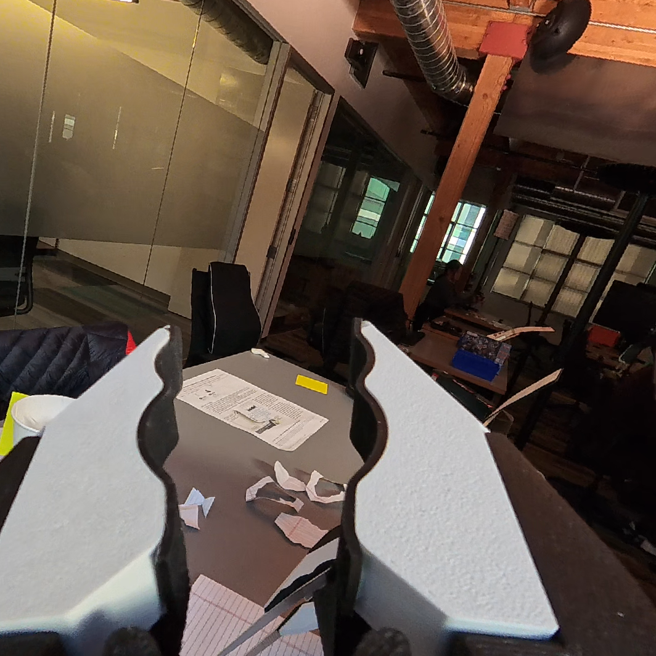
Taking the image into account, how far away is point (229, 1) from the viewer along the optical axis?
3020mm

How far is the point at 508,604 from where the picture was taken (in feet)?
0.211

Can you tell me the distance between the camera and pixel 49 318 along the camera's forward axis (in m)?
3.668

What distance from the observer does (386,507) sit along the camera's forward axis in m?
0.077

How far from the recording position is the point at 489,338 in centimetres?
372.6

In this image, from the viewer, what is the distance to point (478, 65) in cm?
482.9

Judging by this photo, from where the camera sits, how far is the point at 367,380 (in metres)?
0.108

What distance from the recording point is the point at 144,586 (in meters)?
0.064
